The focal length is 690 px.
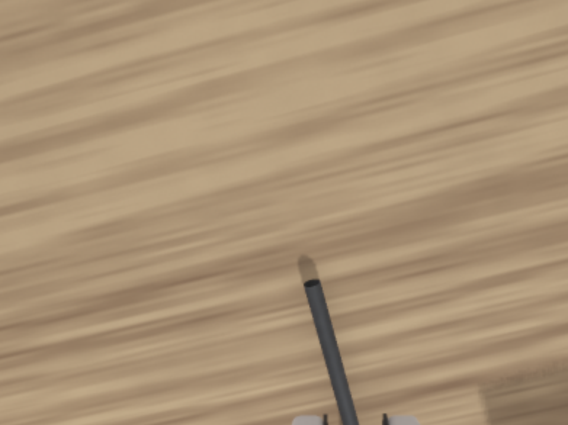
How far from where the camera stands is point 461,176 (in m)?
0.195

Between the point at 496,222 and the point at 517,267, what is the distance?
1.6cm

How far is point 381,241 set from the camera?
202 millimetres

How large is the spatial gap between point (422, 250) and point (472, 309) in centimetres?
2.6

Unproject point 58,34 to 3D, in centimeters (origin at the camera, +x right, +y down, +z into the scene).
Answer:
(-5.9, -4.7, 18.6)

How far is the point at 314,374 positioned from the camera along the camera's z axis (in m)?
0.217

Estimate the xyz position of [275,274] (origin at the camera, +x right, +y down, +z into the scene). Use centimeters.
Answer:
(-0.3, 1.9, 20.7)

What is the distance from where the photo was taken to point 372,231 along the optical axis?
0.201m

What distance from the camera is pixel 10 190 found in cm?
20.1

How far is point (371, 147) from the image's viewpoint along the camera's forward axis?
19.3 centimetres

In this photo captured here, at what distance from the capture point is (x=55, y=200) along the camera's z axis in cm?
20.2

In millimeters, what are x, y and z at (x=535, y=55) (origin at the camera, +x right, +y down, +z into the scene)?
(67, -42, 184)

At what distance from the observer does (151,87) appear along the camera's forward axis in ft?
0.624

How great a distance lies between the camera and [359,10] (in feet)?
0.596
